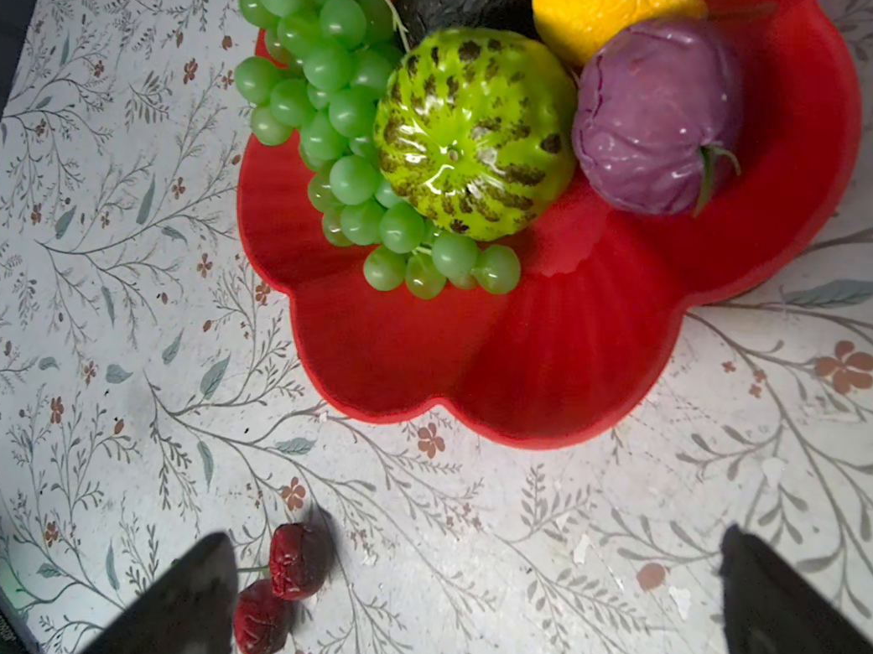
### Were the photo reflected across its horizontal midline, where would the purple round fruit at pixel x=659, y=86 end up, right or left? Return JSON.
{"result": "right"}

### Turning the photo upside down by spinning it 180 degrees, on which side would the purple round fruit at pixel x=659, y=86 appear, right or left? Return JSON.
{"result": "left"}

